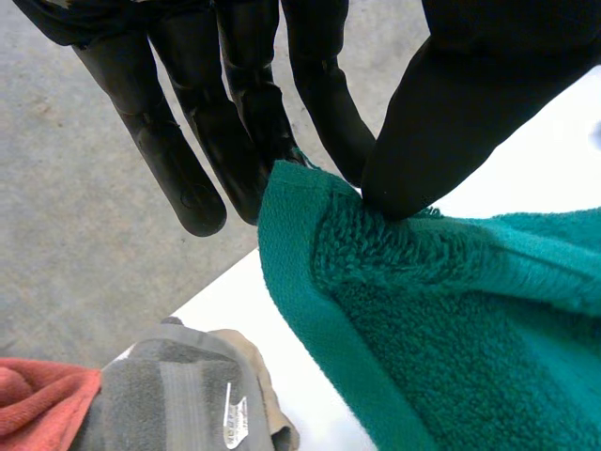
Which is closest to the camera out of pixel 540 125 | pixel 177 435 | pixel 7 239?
pixel 177 435

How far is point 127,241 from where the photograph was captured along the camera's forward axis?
0.662m

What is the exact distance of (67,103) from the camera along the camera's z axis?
0.595m

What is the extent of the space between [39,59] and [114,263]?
347 millimetres

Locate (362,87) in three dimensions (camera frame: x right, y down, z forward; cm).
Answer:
(13.1, -30.0, 78.2)

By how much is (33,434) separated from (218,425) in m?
0.154

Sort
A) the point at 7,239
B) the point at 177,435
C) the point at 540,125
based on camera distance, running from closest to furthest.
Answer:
the point at 177,435 → the point at 540,125 → the point at 7,239

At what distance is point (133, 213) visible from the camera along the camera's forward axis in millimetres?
659

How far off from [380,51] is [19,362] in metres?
0.802

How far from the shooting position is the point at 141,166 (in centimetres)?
65.0

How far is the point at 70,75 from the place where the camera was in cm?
59.1

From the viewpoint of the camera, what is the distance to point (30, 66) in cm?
57.0

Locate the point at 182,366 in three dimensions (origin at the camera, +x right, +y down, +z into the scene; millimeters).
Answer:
(-113, 132, 349)

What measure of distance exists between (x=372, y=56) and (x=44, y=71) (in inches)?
23.76

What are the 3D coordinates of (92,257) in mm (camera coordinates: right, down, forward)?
(-369, 52, 646)

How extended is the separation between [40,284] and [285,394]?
0.516 meters

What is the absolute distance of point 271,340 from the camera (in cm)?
42.8

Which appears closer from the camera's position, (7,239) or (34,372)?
(34,372)

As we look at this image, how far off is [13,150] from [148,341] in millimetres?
436

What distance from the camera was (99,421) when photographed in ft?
1.073

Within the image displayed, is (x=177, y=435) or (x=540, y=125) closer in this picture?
(x=177, y=435)

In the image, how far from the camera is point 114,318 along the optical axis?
67.6 centimetres
